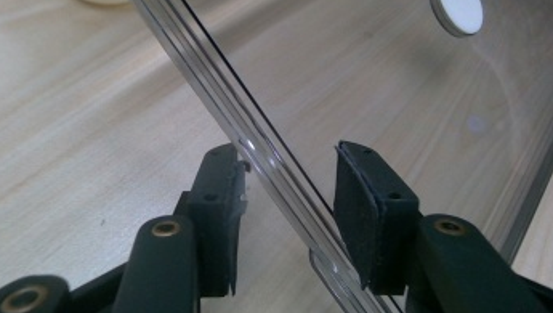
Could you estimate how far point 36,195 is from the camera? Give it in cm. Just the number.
11.9

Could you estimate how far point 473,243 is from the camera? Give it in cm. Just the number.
6.7

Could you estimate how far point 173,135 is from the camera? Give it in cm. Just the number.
14.5

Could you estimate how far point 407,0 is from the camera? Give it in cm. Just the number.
24.6

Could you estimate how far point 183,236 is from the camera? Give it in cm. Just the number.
6.6

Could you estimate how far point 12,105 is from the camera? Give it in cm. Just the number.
13.0

